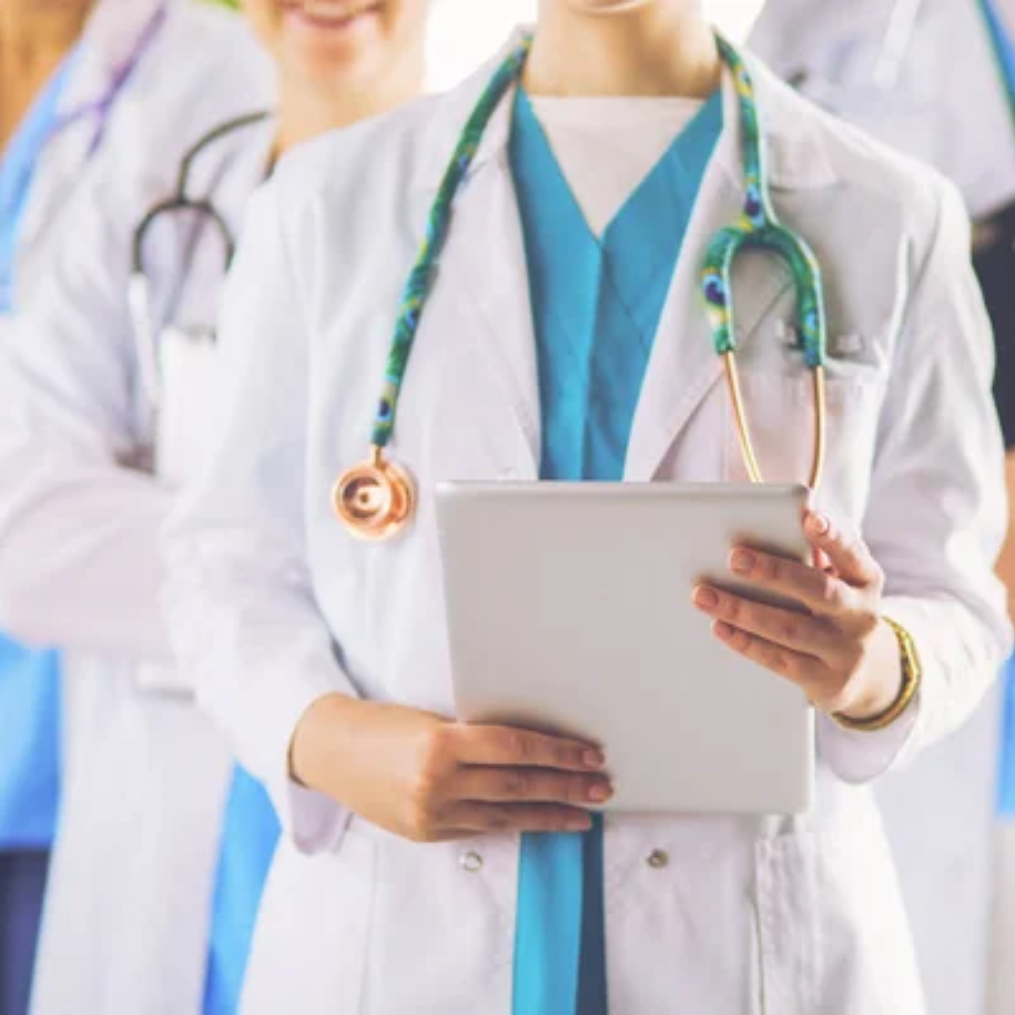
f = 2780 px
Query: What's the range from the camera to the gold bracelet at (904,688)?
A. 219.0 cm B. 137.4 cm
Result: B
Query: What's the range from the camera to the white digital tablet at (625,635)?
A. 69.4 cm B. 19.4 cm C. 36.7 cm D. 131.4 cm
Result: D
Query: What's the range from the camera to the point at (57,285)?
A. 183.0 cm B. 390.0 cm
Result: A
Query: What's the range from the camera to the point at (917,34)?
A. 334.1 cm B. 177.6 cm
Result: B
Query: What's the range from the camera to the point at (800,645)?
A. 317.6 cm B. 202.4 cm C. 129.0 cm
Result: C
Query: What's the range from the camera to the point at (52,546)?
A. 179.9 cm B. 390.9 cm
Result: A
